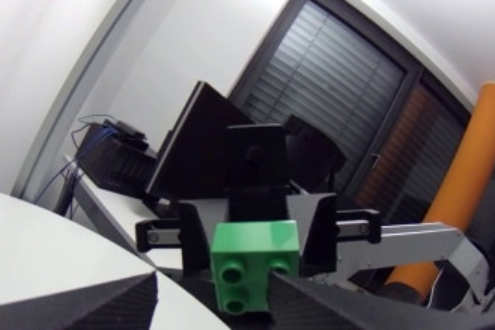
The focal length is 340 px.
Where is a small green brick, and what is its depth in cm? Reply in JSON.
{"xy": [253, 246], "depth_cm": 12.0}
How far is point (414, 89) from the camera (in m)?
2.669
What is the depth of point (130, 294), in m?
0.089
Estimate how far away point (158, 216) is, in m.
1.373
